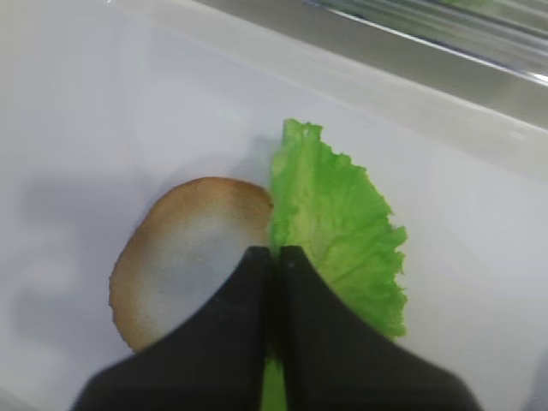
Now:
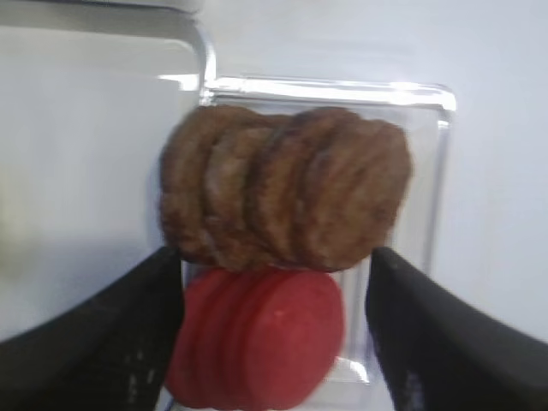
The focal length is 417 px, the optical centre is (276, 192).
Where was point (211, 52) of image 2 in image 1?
out of view
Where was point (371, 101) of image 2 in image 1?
out of view
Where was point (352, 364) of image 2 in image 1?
out of view
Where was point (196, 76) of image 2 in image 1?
out of view
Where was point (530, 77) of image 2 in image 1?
out of view
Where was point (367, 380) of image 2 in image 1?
out of view
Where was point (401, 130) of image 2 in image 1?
out of view
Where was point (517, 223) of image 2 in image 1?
out of view
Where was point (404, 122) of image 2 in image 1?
out of view
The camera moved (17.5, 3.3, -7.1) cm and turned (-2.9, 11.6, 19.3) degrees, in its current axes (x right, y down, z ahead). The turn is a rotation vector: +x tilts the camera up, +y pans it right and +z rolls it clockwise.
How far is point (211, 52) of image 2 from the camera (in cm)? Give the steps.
Match in image 1: out of view, so can't triangulate
Estimated depth ≈ 26.9 cm
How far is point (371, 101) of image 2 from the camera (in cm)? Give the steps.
Match in image 1: out of view, so can't triangulate
Estimated depth ≈ 27.4 cm
